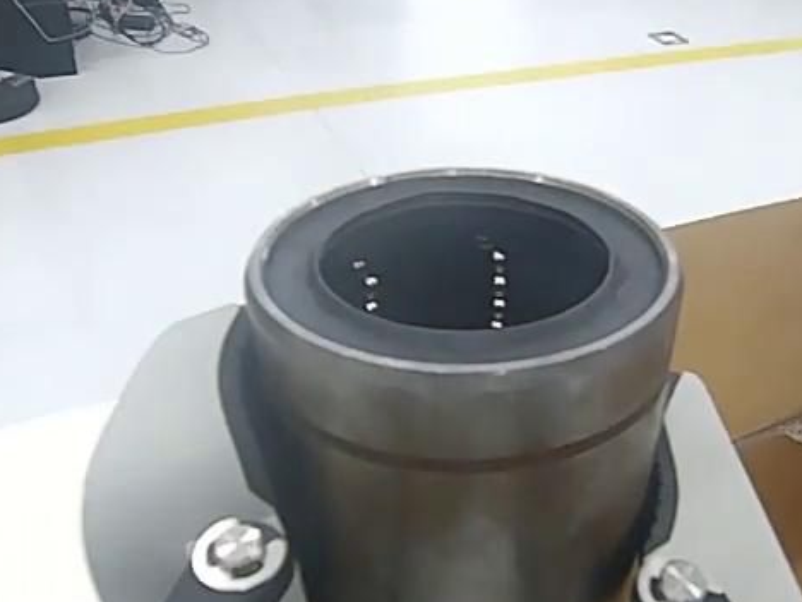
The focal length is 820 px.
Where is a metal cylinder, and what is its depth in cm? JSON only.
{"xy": [461, 388], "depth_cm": 8.2}
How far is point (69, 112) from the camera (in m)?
2.24
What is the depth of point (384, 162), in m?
2.21
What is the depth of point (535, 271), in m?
0.12
